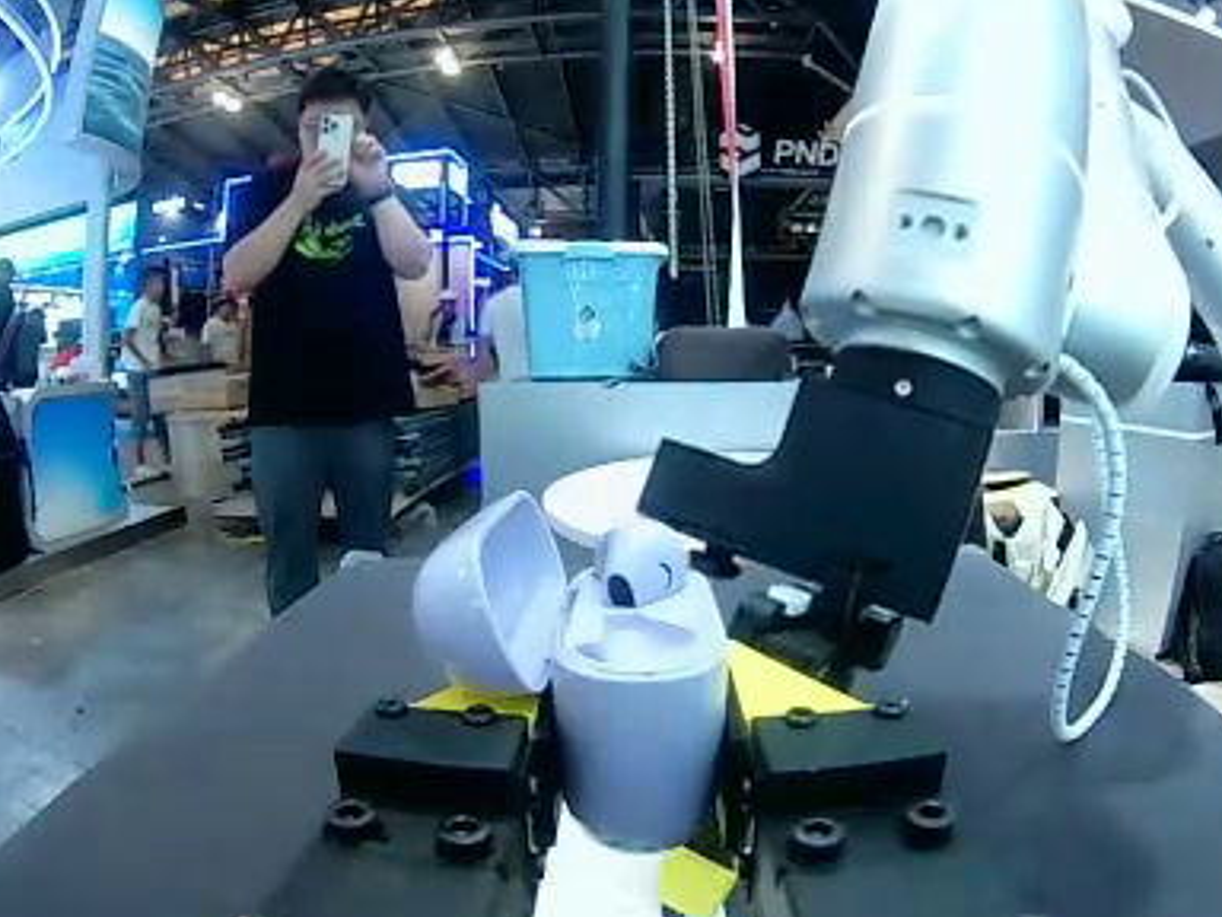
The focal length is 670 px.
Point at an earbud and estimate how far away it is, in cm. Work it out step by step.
Location: (641, 555)
Opposite edges: (600, 576), (684, 547)
Span in pixels = sqrt((684 - 600)**2 + (576 - 547)**2) = 89 px
True span ~ 1.4 cm
Distance = focal length * true span / span in pixels = 670 * 1.4 / 89 = 10.5 cm
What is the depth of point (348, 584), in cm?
57.8
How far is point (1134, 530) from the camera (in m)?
1.57
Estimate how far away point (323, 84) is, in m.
1.37
